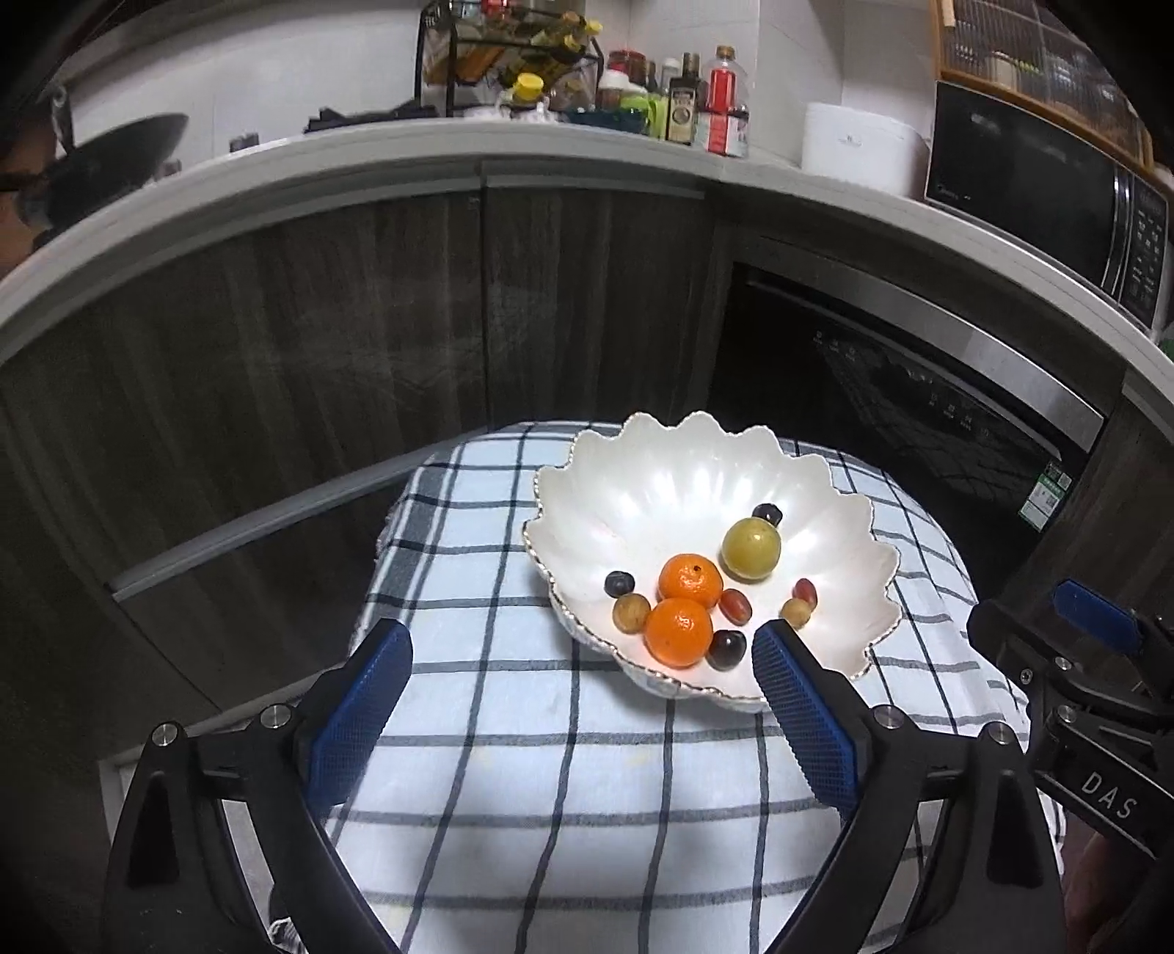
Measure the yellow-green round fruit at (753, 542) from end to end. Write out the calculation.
True size: about 4.9 cm
Edge pixels: (741, 579), (761, 519)
Size in pixels = sqrt((761 - 741)^2 + (579 - 519)^2) = 63 px
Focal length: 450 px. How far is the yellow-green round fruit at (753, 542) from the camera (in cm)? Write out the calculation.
Distance = focal length * true size / size in pixels = 450 * 4.9 / 63 = 35.0 cm
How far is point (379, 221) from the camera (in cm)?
34.9
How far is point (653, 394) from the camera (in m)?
0.751
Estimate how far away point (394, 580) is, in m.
0.319
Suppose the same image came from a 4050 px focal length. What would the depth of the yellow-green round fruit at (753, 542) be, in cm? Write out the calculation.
Distance = focal length * true size / size in pixels = 4050 * 4.9 / 63 = 315.0 cm
